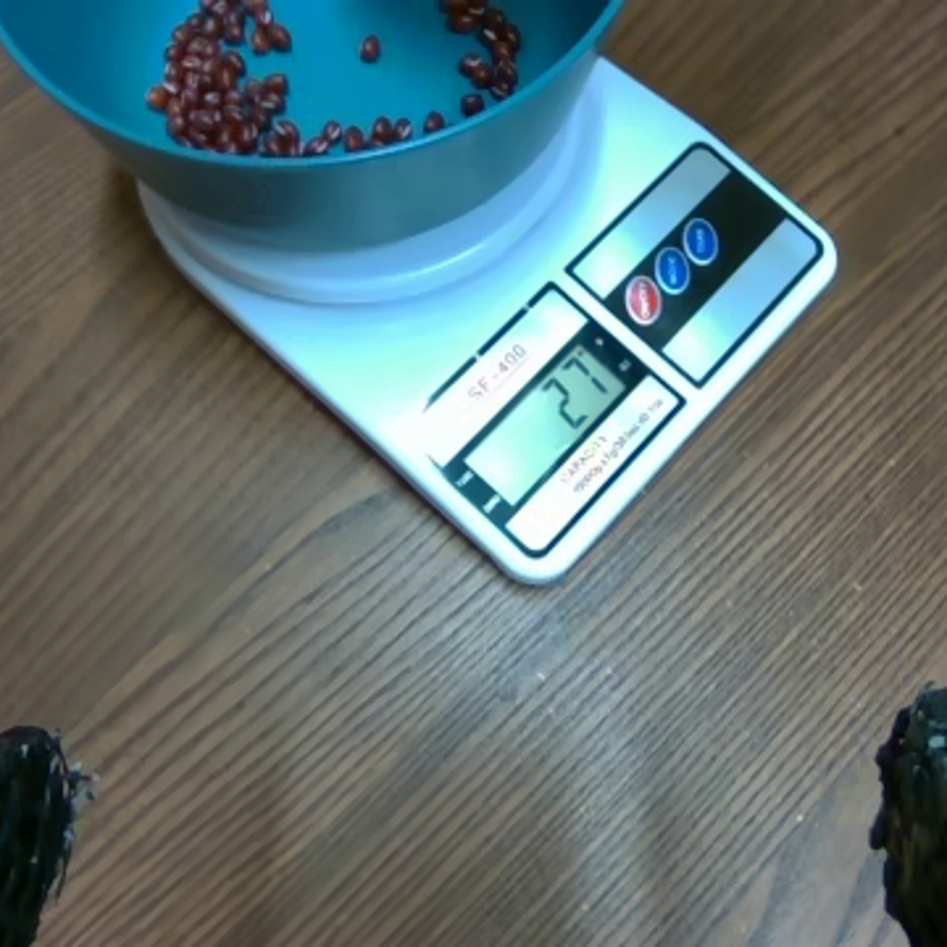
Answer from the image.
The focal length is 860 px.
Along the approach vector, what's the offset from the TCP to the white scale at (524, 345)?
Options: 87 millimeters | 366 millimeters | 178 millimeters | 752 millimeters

178 millimeters

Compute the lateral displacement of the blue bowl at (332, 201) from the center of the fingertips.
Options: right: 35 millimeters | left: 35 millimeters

left: 35 millimeters

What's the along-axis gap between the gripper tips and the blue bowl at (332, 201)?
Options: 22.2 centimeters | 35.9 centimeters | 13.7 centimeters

13.7 centimeters

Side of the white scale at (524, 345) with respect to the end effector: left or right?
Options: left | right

right

